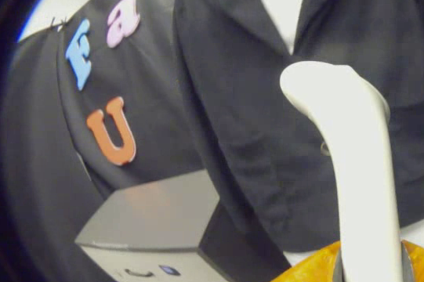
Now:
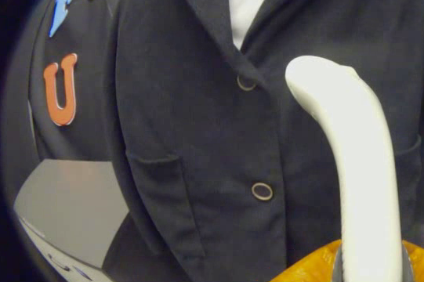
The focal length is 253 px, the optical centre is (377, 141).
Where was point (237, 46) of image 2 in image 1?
[291, 53]
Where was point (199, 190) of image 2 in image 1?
[284, 156]
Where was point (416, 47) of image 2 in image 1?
[413, 25]
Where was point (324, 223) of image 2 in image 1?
hidden
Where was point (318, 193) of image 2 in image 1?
hidden
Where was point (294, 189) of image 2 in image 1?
hidden
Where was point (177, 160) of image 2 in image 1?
[263, 137]
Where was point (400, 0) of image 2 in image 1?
out of view
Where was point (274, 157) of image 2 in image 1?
hidden
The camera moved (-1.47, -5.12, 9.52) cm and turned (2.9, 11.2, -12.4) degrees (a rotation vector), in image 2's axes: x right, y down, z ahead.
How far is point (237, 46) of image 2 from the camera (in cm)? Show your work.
Match in image 1: (291, 53)
Lens distortion: too large to triangulate
Depth by eye ≈ 18.2 cm
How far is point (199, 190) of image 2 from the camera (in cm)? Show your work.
Match in image 1: (284, 156)
Lens distortion: too large to triangulate
Depth by eye ≈ 20.0 cm
